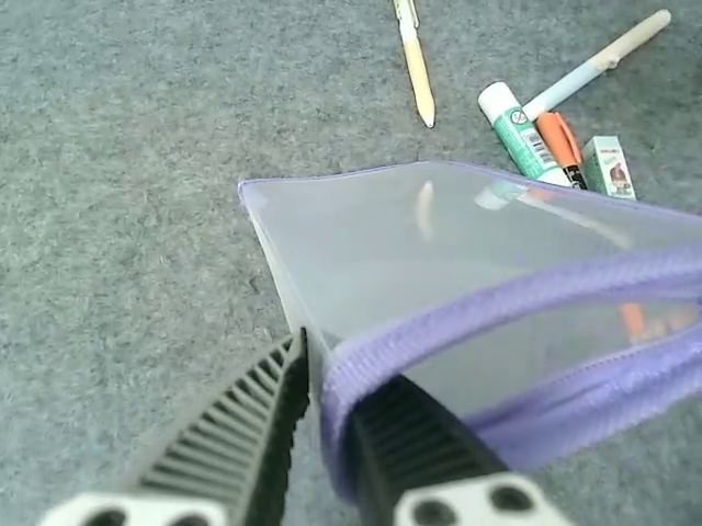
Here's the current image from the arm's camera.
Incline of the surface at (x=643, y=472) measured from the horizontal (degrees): 0 degrees
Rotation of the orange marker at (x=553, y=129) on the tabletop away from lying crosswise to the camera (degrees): 73 degrees
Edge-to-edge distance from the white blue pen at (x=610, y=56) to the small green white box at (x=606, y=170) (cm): 3.3 centimetres
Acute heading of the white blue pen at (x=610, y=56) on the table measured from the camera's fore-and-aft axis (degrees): 51 degrees
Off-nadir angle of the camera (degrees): 22 degrees
